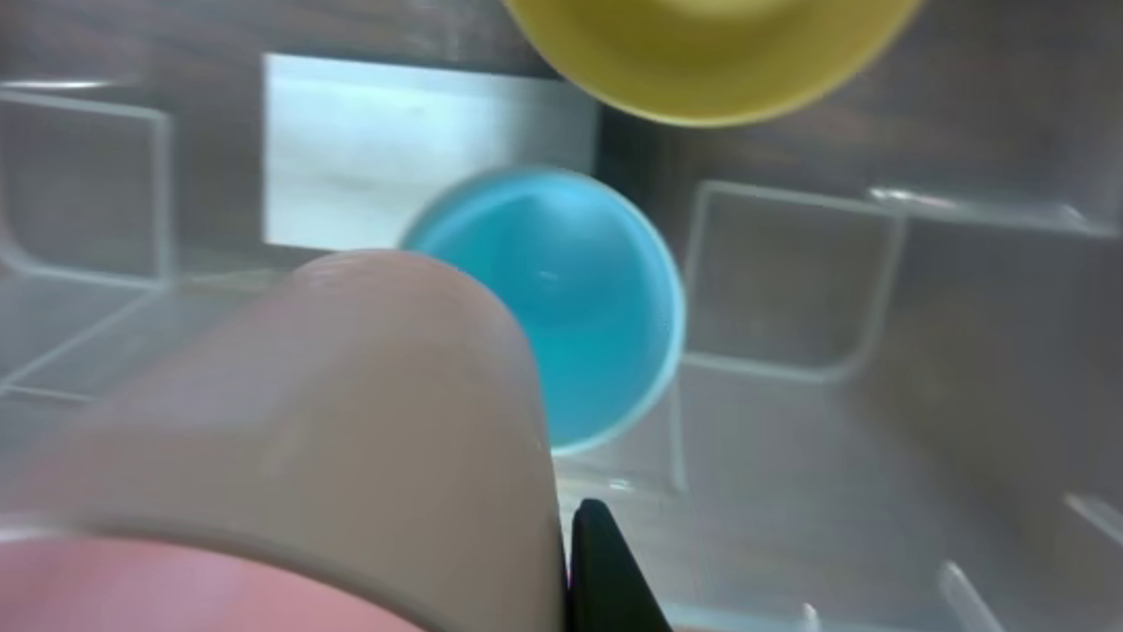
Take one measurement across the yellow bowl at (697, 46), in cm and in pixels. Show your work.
Real span ≈ 9.5 cm
Edges: (525, 33), (898, 33)
Apparent span = 898 − 525 = 373 px
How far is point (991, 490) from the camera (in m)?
0.28
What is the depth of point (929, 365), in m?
0.27
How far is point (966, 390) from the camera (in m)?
0.27
